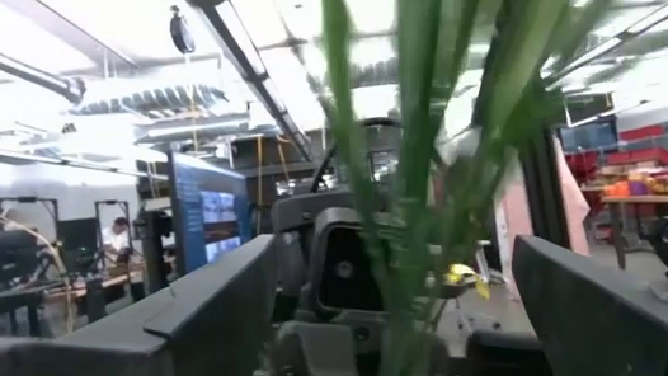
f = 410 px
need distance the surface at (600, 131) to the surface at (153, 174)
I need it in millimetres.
5678mm or so.
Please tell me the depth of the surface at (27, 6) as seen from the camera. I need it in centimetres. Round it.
Its depth is about 330cm.
